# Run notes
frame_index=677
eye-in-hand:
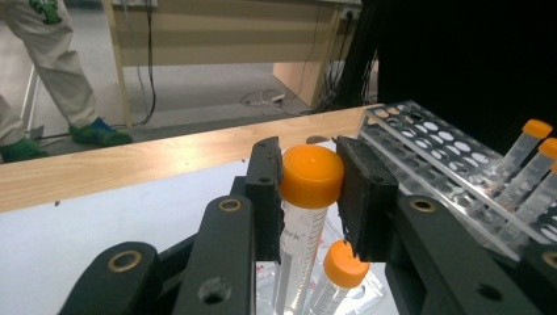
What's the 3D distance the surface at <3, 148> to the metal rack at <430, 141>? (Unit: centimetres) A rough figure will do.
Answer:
Approximately 151 cm.
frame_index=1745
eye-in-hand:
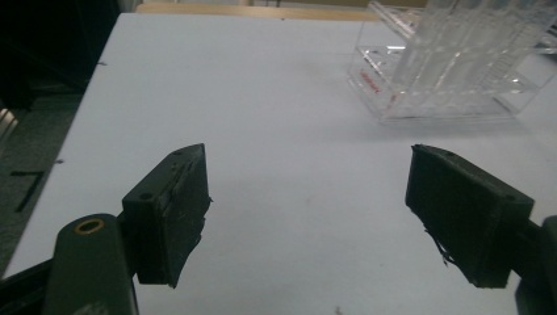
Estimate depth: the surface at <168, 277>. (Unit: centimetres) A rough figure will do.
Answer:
7 cm, roughly.
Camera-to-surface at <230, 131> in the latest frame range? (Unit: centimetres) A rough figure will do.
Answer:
Close to 22 cm.
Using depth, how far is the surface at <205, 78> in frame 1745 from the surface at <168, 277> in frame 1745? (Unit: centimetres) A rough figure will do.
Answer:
23 cm
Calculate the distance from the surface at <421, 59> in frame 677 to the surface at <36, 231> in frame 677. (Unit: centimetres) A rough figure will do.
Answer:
roughly 128 cm
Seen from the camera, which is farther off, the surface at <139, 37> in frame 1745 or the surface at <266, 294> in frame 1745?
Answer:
The surface at <139, 37> in frame 1745, it's more distant.
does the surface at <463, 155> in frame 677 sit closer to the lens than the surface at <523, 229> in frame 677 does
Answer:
no
